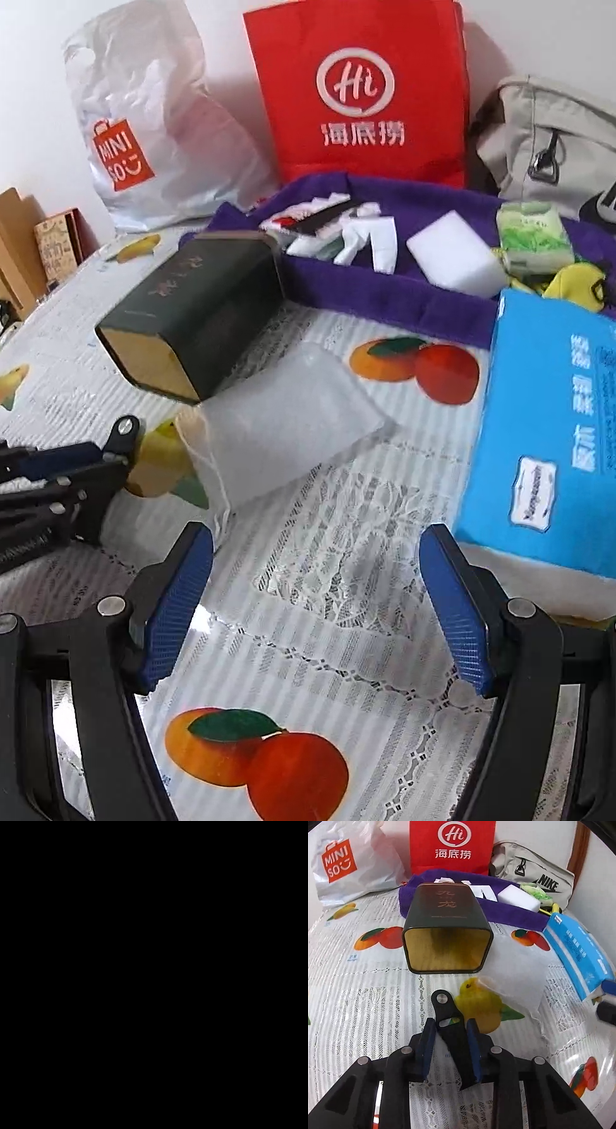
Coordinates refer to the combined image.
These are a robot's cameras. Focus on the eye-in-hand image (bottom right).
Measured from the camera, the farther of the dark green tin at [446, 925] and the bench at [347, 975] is the bench.
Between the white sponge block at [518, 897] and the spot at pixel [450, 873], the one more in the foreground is the white sponge block at [518, 897].
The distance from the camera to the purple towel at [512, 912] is 9.0in.
